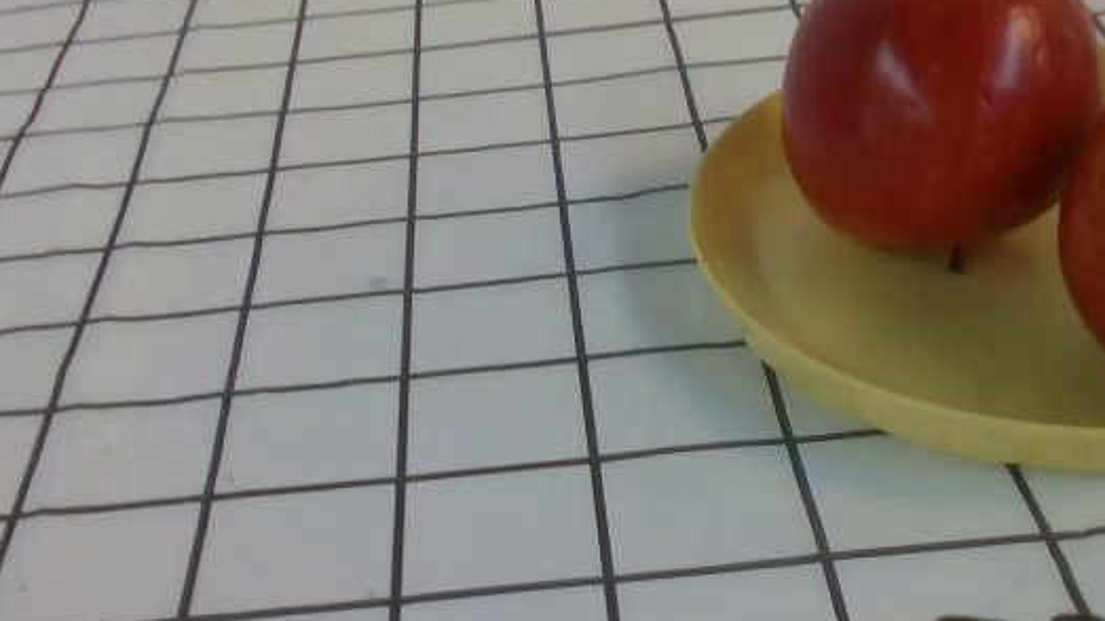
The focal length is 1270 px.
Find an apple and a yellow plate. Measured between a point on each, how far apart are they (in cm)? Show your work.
Apple: at (941, 77), depth ~ 29.6 cm
Yellow plate: at (977, 364), depth ~ 31.9 cm
Difference in the image plane ~ 6.7 cm
Depth difference = 31.9 - 29.6 = 2.3 cm
Straight-line distance = sqrt(difference in the image plane**2 + depth difference**2) = sqrt(6.7**2 + 2.3**2) = 7.1 cm
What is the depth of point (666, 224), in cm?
38.5
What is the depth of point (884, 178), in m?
0.31
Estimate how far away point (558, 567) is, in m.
0.29
